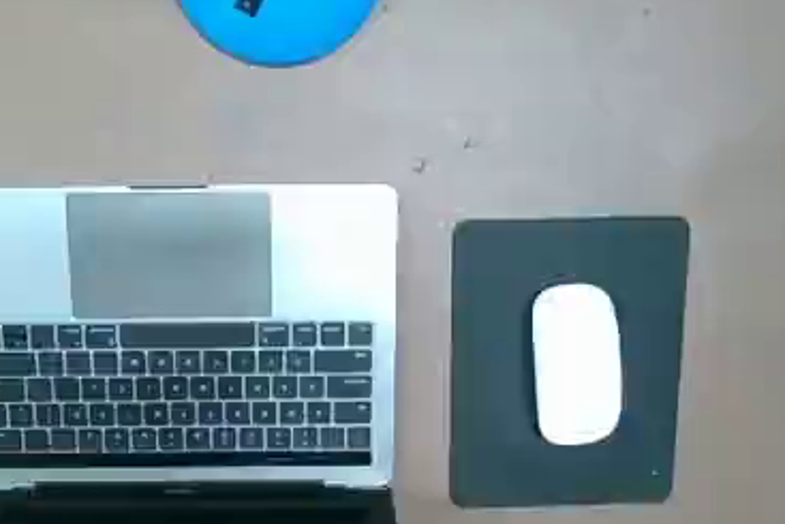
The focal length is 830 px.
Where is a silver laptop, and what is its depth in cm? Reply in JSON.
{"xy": [157, 332], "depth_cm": 57.0}
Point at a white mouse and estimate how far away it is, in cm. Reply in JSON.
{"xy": [574, 330], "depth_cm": 55.5}
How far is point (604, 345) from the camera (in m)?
0.56
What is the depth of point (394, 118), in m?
0.55
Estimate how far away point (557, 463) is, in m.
0.60
